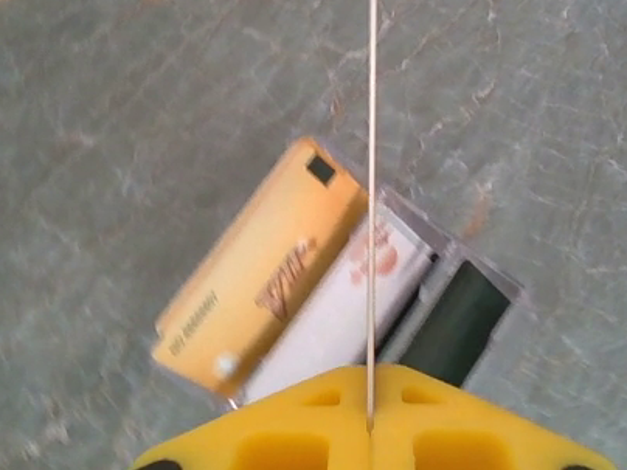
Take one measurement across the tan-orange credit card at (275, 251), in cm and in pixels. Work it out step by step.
Real size ≈ 9.4 cm
Edge pixels: (182, 374), (340, 167)
Size in pixels = √((340 - 182)² + (374 - 167)²) = 260 px
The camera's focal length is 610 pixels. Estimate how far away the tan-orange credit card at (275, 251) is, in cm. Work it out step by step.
Depth = focal length · real size / size in pixels = 610 · 9.4 / 260 = 22.1 cm
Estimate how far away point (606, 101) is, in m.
0.302
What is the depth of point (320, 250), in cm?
23.6
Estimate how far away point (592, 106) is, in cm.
30.2
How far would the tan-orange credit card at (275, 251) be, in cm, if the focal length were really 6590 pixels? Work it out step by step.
Depth = focal length · real size / size in pixels = 6590 · 9.4 / 260 = 238.3 cm
